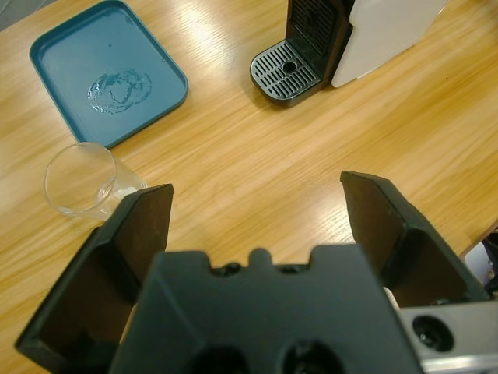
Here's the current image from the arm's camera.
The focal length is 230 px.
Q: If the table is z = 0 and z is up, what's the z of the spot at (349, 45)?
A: Its height is 7.6 centimeters.
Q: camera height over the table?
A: It's 29.1 centimeters up.
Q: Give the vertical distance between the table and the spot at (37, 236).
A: It's 0.0 centimeters up.
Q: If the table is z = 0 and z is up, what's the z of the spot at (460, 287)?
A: Its height is 22.7 centimeters.
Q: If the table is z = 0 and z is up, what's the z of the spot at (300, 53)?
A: Its height is 2.9 centimeters.
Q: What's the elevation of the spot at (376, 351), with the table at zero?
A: It's 24.7 centimeters up.
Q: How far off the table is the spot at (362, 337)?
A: Its height is 24.5 centimeters.
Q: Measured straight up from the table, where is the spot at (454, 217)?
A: It's 0.0 centimeters up.
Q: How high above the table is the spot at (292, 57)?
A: It's 2.6 centimeters up.
